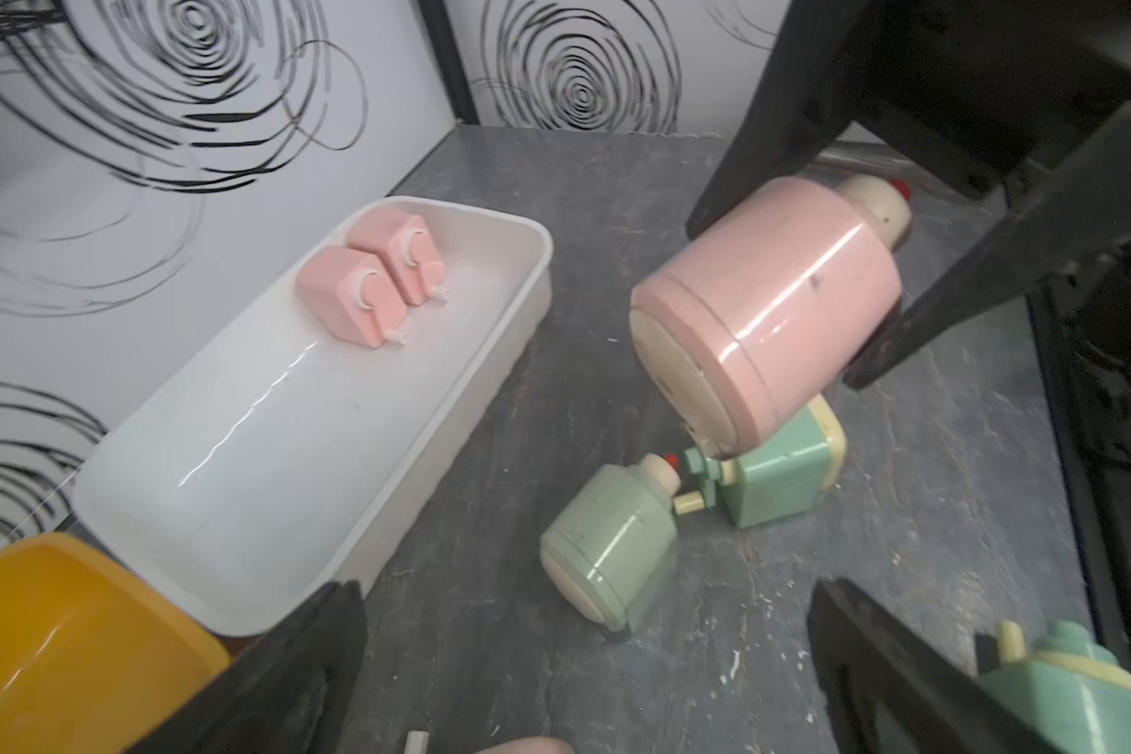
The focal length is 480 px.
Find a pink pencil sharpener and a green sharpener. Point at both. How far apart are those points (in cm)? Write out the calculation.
Pink pencil sharpener: pixel (752, 318), depth ≈ 11.9 cm
Green sharpener: pixel (609, 546), depth ≈ 24.0 cm
Gap across the image ≈ 10.8 cm
Depth gap = 24.0 - 11.9 = 12.1 cm
Straight-line distance = √(gap across the image² + depth gap²) = √(10.8² + 12.1²) = 16.2 cm
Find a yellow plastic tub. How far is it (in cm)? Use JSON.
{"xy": [49, 659], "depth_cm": 32.7}
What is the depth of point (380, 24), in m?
0.66
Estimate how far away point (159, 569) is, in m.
0.29
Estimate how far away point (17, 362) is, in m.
0.40
